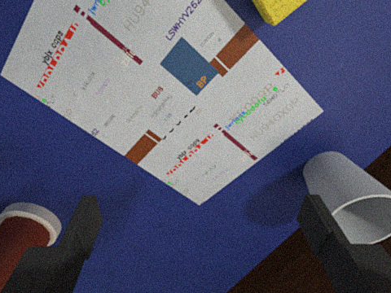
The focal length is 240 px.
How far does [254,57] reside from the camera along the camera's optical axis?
0.820 ft

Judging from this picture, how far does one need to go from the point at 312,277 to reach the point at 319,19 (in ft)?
1.979

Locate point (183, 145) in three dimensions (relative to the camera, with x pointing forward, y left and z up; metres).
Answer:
(0.308, 0.016, 0.002)

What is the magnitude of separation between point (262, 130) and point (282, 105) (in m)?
0.038

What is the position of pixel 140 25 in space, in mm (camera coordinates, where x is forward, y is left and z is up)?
(232, 54, 117)

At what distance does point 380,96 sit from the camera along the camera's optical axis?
0.901 ft

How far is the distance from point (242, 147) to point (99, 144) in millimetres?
183

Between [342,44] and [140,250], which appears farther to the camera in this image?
[140,250]

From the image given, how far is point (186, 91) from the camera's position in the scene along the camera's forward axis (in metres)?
0.269

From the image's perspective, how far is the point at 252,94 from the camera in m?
0.272

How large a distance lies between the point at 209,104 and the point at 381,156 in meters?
0.501

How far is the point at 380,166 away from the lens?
55.7 centimetres

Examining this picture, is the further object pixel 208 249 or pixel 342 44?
pixel 208 249

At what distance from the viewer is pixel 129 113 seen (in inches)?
11.14

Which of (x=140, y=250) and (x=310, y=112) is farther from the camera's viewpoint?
(x=140, y=250)

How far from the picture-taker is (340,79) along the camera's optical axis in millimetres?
264

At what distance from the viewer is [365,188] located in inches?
9.51
